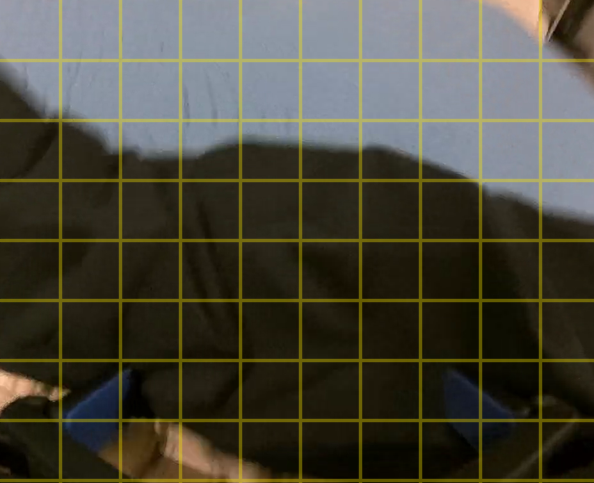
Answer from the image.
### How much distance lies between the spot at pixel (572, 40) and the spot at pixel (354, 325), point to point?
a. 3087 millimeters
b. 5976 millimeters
a

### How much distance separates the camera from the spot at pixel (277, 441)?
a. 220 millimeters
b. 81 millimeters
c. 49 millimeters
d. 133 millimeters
d

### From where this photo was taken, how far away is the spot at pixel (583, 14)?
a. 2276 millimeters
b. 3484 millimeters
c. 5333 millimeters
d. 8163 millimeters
a

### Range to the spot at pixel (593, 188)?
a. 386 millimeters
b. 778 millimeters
a

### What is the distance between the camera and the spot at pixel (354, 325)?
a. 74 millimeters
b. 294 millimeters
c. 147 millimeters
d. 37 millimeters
c

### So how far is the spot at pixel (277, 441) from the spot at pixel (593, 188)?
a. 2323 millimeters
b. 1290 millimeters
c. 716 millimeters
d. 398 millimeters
d

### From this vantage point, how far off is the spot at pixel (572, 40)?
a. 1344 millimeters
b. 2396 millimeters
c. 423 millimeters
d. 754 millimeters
b

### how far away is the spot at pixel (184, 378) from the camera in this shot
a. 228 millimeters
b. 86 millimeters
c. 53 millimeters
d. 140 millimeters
d

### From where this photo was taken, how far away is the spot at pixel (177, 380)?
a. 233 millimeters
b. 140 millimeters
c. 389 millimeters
b

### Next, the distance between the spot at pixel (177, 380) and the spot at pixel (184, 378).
2 millimeters.

